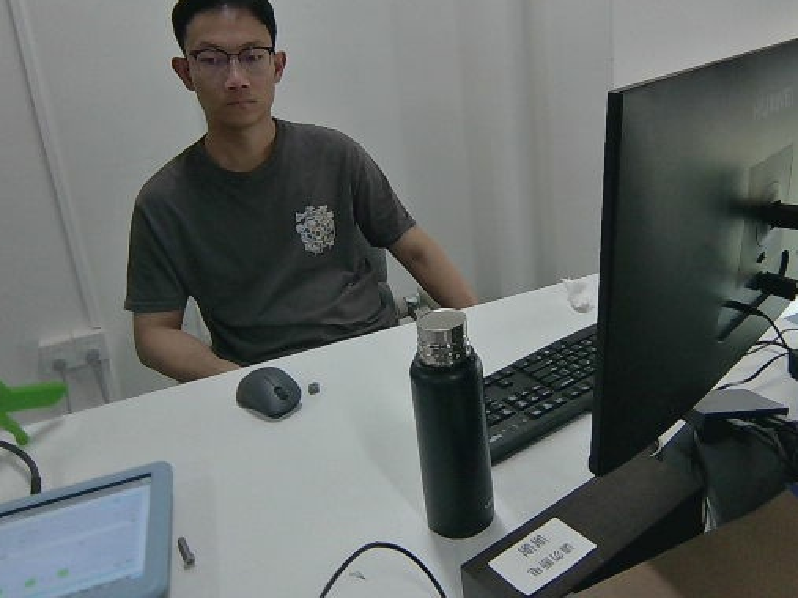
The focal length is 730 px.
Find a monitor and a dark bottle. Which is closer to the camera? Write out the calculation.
Monitor: at (715, 142), depth ≈ 59.9 cm
Dark bottle: at (444, 370), depth ≈ 67.6 cm
Depths: 59.9 < 67.6
Answer: monitor
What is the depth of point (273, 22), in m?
1.370
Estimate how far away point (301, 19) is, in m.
2.190
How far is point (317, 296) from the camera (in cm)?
141.5
